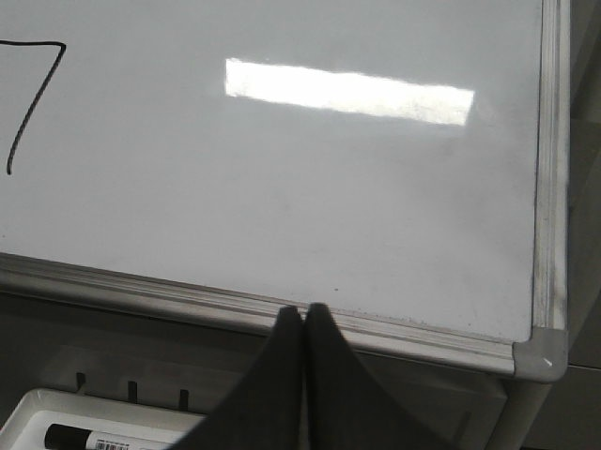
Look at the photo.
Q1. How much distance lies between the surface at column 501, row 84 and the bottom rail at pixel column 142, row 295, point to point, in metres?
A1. 0.265 metres

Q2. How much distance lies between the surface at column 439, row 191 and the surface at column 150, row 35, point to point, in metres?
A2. 0.215 metres

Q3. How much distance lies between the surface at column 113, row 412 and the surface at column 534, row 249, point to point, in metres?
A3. 0.332 metres

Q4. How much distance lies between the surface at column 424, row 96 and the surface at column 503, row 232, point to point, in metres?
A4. 0.101 metres

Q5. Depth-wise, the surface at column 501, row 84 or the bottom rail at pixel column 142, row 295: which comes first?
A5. the bottom rail at pixel column 142, row 295

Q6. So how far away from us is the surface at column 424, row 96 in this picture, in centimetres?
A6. Looks like 30.6 centimetres.

